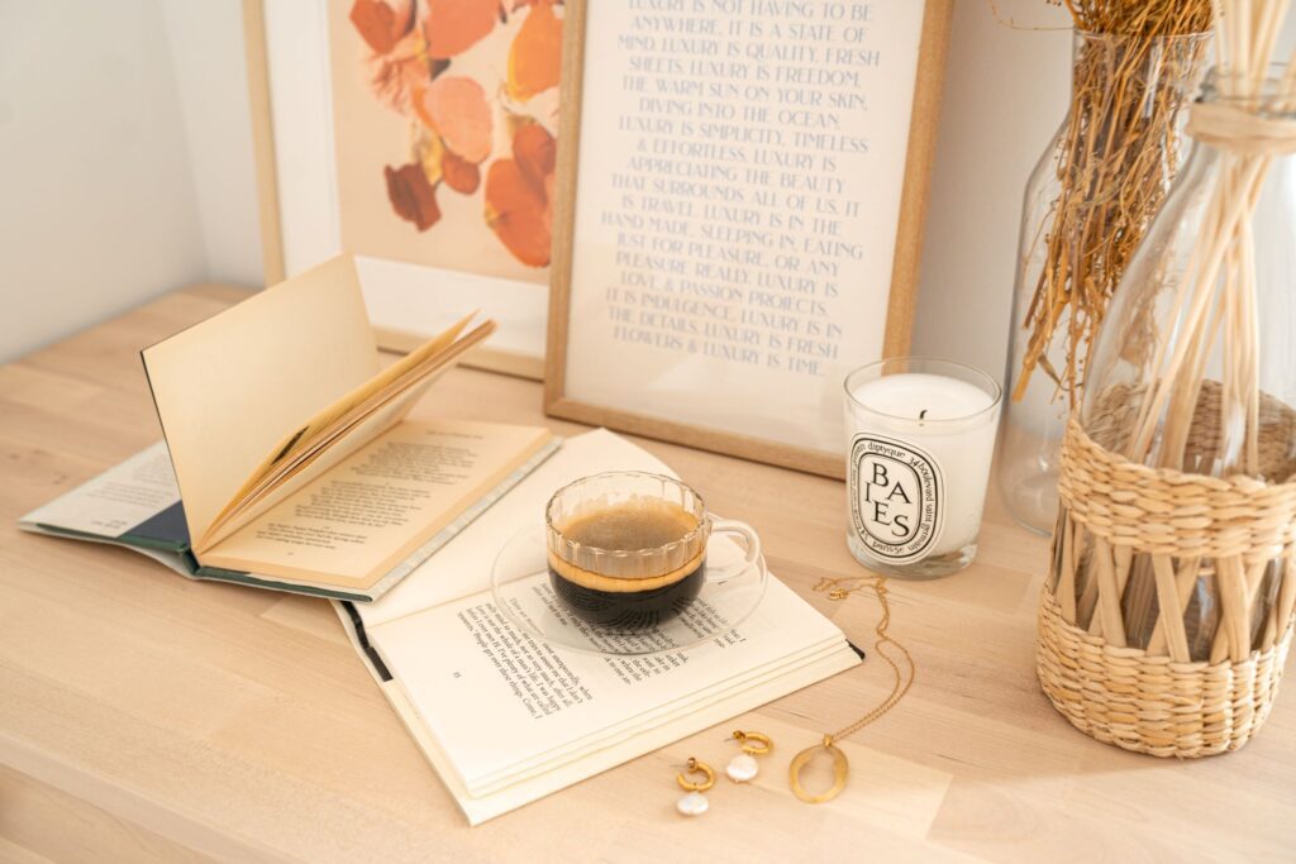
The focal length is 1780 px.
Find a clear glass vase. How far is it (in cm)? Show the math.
Location: (1085, 237)
Edge pixels: (1011, 514), (1143, 39)
Size in pixels = √((1143 − 1011)² + (514 − 39)²) = 493 px
Actual size ≈ 23.9 cm
Distance = focal length × actual size / size in pixels = 1780 × 23.9 / 493 = 86.3 cm
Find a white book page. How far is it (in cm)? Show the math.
Location: (613, 752)
Edge pixels: (442, 774), (858, 662)
Size in pixels = √((858 − 442)² + (774 − 662)²) = 431 px
Actual size ≈ 19.3 cm
Distance = focal length × actual size / size in pixels = 1780 × 19.3 / 431 = 79.7 cm
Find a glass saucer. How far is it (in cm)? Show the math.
Location: (615, 640)
Edge pixels: (494, 598), (756, 606)
Size in pixels = √((756 − 494)² + (606 − 598)²) = 262 px
Actual size ≈ 12.8 cm
Distance = focal length × actual size / size in pixels = 1780 × 12.8 / 262 = 87.0 cm
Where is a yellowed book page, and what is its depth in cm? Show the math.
Location: (379, 501)
Edge pixels: (205, 563), (544, 429)
Size in pixels = √((544 − 205)² + (563 − 429)²) = 365 px
Actual size ≈ 19.4 cm
Distance = focal length × actual size / size in pixels = 1780 × 19.4 / 365 = 94.6 cm
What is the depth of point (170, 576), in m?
0.915
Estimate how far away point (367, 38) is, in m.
1.106
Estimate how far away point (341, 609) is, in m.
0.876
